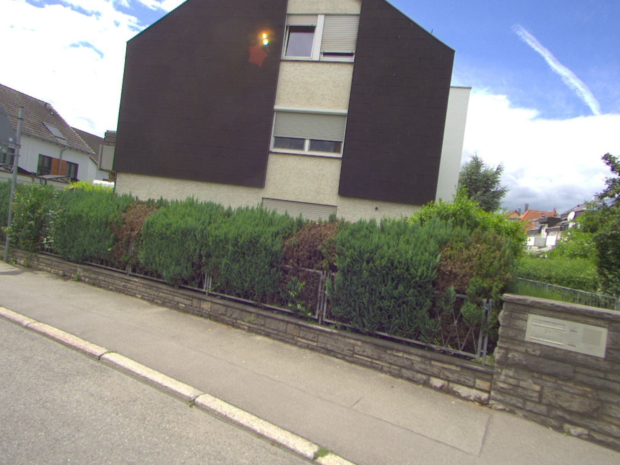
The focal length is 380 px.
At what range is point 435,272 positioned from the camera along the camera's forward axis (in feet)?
14.3

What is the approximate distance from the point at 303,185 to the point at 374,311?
24.6ft

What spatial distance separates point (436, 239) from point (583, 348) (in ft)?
5.78

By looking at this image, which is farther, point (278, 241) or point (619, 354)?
point (278, 241)

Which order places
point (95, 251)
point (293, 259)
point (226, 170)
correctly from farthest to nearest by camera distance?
point (226, 170) > point (95, 251) > point (293, 259)

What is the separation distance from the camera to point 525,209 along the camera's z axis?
61.8 m

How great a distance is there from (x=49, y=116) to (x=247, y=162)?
111ft

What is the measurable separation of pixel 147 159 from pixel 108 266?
5875 millimetres

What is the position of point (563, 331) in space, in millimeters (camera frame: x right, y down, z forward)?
(2412, 909, 3651)

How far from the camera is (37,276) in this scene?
7.76 metres

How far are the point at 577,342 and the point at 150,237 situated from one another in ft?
20.3

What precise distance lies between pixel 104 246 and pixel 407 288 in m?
5.84

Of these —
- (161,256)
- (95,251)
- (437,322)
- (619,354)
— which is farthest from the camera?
(95,251)

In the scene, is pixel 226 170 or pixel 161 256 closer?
pixel 161 256

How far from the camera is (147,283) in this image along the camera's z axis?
261 inches

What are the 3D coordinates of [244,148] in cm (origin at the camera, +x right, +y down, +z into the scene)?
(-206, -253, 1200)

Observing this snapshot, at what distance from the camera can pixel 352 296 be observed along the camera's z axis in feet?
15.8

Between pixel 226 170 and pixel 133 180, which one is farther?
pixel 133 180

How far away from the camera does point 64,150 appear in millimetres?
33524

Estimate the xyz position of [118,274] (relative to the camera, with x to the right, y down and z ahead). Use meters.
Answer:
(-3.62, 0.77, 7.16)

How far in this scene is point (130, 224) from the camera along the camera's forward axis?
709cm

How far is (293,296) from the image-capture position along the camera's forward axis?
17.0 ft

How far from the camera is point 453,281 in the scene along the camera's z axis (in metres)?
4.35
